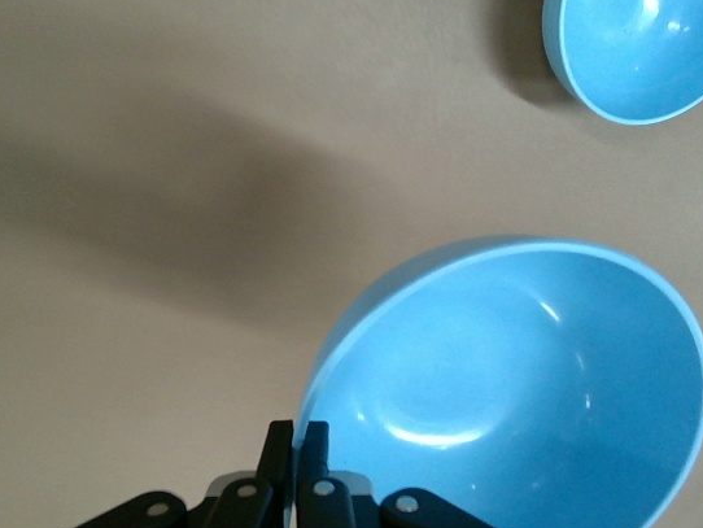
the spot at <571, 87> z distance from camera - 0.297m
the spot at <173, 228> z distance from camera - 0.333m
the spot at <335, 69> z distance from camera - 0.311m
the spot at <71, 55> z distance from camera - 0.276m
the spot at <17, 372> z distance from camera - 0.354m
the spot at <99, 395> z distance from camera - 0.378m
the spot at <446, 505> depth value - 0.111m
